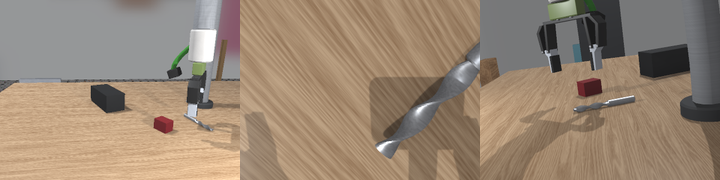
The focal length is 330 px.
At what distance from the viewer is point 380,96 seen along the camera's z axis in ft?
0.565

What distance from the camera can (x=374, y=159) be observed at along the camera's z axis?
0.627ft

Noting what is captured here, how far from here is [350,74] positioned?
0.543 feet

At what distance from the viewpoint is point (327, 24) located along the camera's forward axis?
0.501ft
